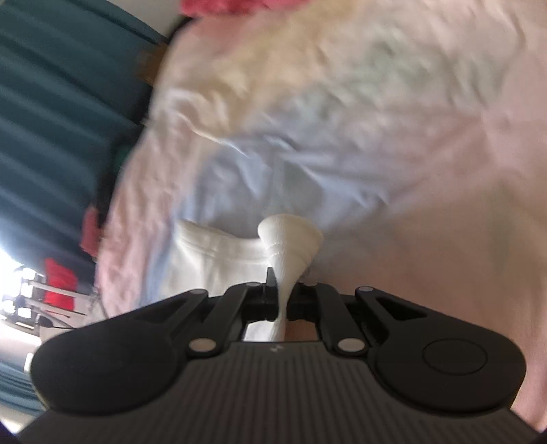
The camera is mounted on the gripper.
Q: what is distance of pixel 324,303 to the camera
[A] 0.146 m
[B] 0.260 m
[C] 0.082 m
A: C
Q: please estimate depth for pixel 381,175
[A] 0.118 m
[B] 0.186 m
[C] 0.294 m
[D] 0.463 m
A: B
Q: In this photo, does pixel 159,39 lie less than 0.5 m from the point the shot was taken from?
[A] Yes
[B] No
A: B
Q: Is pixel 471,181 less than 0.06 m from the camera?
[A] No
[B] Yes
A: A
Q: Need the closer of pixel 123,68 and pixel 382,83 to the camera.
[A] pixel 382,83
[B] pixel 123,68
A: A
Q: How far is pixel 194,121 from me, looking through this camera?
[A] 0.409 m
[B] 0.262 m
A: A
